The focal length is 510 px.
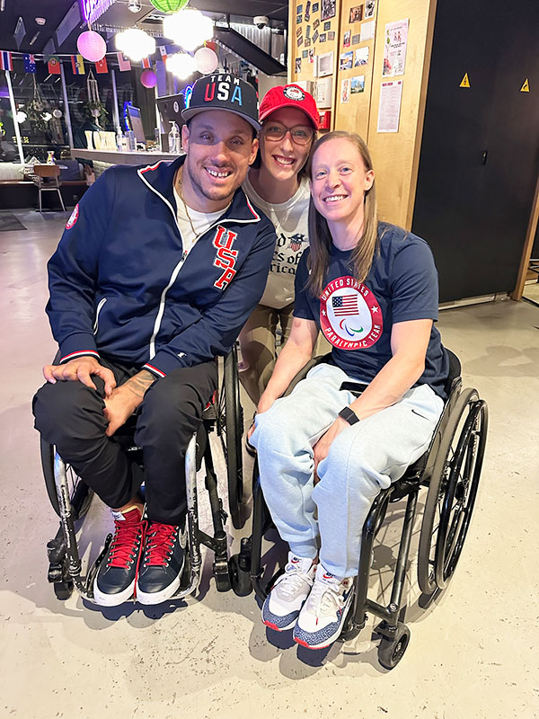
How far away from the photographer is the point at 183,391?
4.27 ft

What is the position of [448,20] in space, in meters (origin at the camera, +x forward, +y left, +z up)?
(2.96, -1.04, 1.97)

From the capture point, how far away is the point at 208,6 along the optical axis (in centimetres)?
768

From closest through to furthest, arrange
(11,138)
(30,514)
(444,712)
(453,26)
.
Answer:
1. (444,712)
2. (30,514)
3. (453,26)
4. (11,138)

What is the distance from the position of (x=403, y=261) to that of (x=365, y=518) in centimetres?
63

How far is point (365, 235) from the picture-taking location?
1339 mm

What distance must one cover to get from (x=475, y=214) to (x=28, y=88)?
35.8 feet

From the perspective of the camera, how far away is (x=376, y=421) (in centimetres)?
119

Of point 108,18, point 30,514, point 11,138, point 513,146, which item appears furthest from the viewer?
point 11,138

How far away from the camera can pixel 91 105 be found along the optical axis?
10.9 m

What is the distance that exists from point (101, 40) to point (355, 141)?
22.4 feet

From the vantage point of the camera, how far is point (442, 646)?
1.30m

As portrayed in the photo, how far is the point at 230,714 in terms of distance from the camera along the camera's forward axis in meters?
1.13

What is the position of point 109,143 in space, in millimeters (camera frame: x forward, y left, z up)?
(6297, 1977, 2663)

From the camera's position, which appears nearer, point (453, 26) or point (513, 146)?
point (453, 26)

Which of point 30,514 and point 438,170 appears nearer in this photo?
point 30,514

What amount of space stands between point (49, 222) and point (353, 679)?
8.48 meters

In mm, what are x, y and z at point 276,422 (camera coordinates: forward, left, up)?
(1224, -16, -152)

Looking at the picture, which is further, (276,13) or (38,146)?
(38,146)

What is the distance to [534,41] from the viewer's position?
133 inches

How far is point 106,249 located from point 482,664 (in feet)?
4.84

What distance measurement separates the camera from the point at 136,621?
1357 millimetres

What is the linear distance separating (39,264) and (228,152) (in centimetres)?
437
